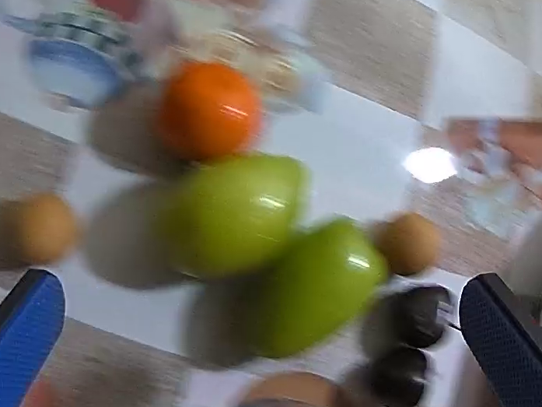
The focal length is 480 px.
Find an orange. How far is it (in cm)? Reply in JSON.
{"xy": [209, 109], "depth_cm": 15.6}
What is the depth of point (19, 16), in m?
0.177
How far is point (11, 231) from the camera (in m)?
0.156
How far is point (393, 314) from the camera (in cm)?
17.5
